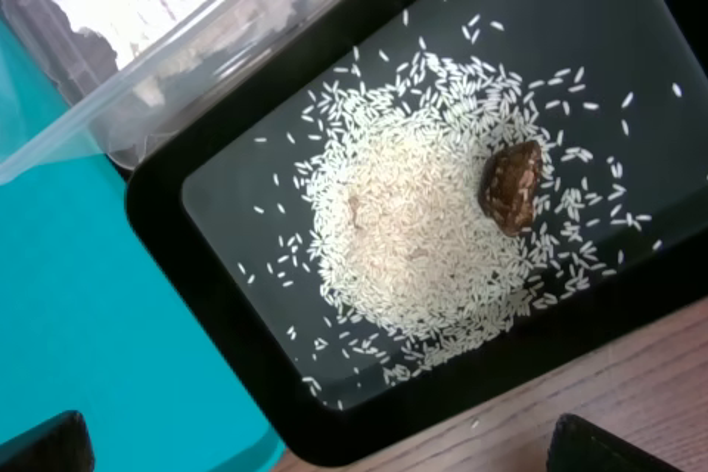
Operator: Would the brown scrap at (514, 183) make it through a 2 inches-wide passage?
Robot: yes
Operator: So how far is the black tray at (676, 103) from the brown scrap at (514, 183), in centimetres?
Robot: Around 8.0 centimetres.
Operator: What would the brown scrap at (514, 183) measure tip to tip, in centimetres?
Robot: I'd put the brown scrap at (514, 183) at 4.1 centimetres.
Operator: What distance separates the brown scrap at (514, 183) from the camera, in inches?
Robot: Looks like 8.7 inches.
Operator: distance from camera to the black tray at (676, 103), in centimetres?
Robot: I'd say 21.4 centimetres.
